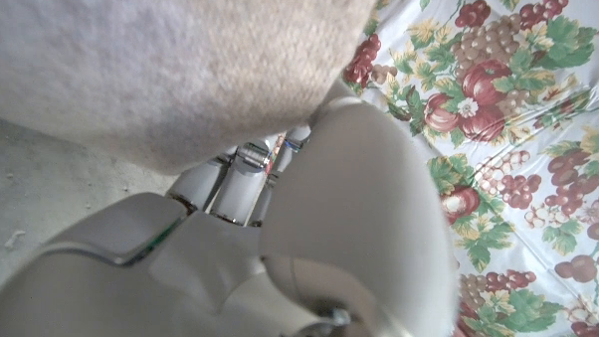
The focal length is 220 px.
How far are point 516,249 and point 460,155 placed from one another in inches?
7.07

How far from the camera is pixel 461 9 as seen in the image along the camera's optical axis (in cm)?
40.4

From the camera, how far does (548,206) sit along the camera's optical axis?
0.397m

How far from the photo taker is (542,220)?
399 mm

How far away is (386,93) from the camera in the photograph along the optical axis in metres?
0.448

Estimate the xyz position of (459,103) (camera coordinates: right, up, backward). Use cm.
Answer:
(29.4, 11.0, -42.0)

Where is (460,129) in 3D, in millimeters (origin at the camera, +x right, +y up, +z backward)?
(296, 66, -421)

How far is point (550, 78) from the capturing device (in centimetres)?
37.3

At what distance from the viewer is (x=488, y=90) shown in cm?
40.7

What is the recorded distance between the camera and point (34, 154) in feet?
0.659

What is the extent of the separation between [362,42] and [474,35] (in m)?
0.188

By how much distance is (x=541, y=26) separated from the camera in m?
0.370

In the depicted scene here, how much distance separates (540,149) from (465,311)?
1.021 feet

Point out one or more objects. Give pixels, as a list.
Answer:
- beige cloth (166, 56)

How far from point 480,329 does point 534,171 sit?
29.6 centimetres
